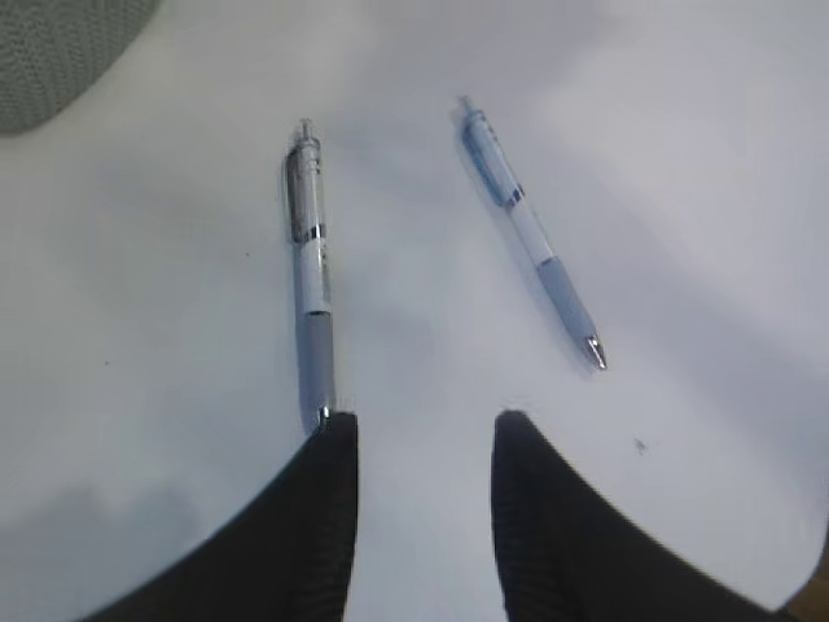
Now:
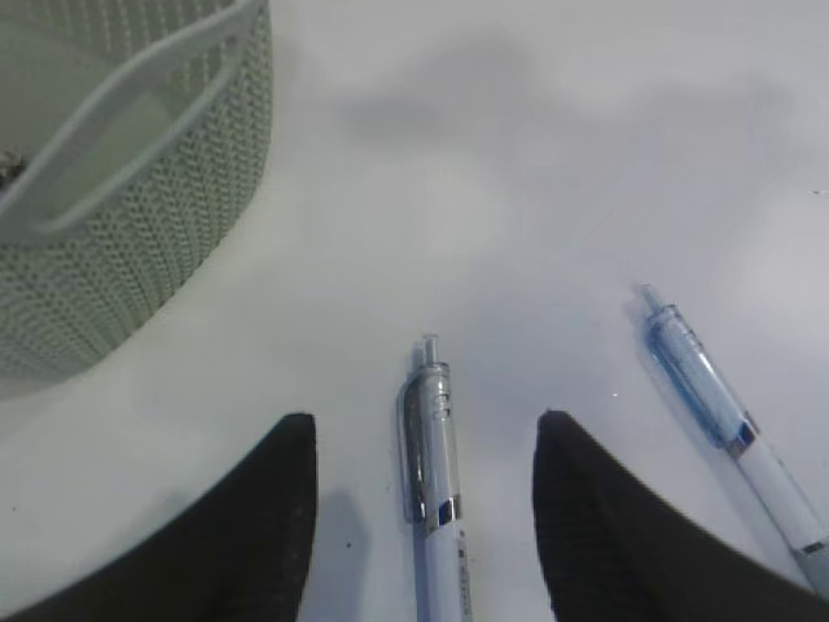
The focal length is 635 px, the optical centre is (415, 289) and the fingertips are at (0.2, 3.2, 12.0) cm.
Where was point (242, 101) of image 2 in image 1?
out of view
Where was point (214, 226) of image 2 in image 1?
[120, 32]
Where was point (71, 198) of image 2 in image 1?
out of view
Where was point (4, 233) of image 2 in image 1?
out of view
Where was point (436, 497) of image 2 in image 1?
[308, 224]
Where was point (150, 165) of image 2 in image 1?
out of view
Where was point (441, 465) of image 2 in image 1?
[311, 204]
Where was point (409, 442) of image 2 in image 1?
[291, 192]
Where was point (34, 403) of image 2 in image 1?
out of view
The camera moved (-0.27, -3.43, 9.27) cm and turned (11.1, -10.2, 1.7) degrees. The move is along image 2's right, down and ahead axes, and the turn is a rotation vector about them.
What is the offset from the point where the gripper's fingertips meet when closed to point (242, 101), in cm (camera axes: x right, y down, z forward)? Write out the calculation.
In image 1: out of view, so can't triangulate
Estimated depth ≈ 18.6 cm
Right of the camera = (x − centre x) × depth ÷ focal length = (242 − 415) × 18.6 ÷ 635 = -5.1 cm
Down from the camera = (y − centre y) × depth ÷ focal length = (101 − 289) × 18.6 ÷ 635 = -5.5 cm
Offset = (right, down, depth) − fingertips = (-5.1, -5.5, 18.6) − (0.2, 3.2, 12.0) = (-5.3, -8.7, 6.6) cm
Between the fingers? no
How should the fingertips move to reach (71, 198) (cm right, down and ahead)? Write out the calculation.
In image 1: out of view, so can't triangulate
Estimated depth ≈ 14.4 cm
Right of the camera = (x − centre x) × depth ÷ focal length = (71 − 415) × 14.4 ÷ 635 = -7.8 cm
Down from the camera = (y − centre y) × depth ÷ focal length = (198 − 289) × 14.4 ÷ 635 = -2.1 cm
Offset = (right, down, depth) − fingertips = (-7.8, -2.1, 14.4) − (0.2, 3.2, 12.0) = (-8.0, -5.3, 2.4) cm
Between the fingers? no
